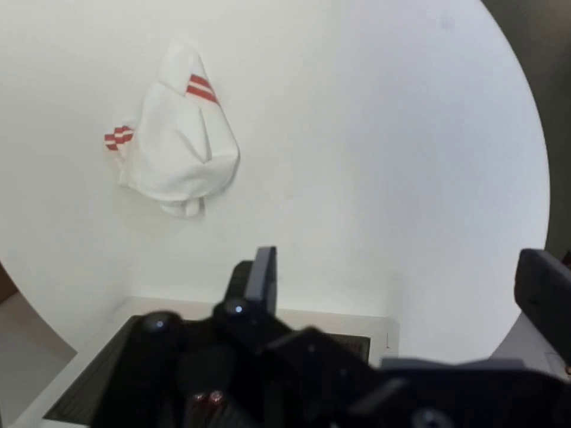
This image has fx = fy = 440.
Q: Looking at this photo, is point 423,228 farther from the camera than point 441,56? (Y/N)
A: Y.
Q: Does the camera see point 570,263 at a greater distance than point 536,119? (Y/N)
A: Y.
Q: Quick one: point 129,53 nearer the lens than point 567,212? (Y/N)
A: Y.
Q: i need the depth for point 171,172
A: 56 cm.
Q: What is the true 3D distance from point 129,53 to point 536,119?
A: 52 cm.
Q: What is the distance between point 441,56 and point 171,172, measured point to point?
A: 35 cm.
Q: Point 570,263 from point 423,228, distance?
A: 99 cm.
